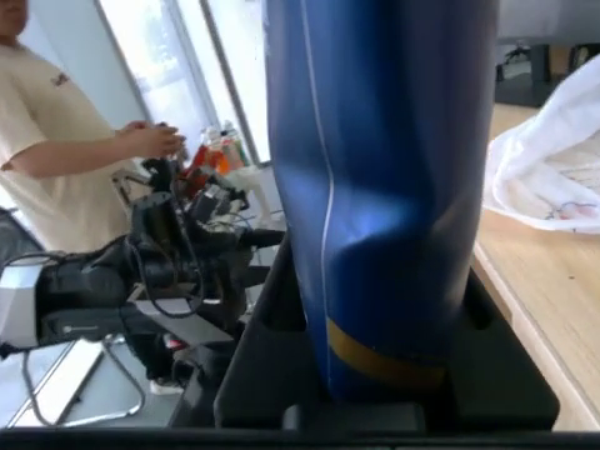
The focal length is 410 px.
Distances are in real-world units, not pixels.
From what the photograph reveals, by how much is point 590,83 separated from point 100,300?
74.4 cm

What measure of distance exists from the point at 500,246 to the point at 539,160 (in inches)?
7.16

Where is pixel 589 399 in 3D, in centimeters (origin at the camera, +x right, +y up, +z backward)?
(18.9, -11.4, -25.1)

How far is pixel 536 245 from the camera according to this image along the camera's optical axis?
1.304ft

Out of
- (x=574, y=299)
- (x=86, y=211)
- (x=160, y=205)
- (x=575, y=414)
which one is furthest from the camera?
(x=86, y=211)

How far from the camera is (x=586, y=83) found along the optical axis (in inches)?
20.18

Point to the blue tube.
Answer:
(380, 188)

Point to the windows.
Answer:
(185,63)

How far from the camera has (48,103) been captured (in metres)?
1.078

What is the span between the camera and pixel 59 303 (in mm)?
618

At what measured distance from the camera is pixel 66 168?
102.6 cm

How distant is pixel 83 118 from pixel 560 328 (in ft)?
4.040

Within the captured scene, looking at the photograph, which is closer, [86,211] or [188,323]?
[188,323]

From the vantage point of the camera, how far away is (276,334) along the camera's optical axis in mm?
78

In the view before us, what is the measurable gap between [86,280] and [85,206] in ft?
1.993

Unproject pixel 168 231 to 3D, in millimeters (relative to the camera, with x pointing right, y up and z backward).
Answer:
(-169, -9, -543)

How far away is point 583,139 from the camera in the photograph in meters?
0.533

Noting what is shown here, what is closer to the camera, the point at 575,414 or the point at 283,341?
the point at 283,341

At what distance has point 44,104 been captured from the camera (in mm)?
1072
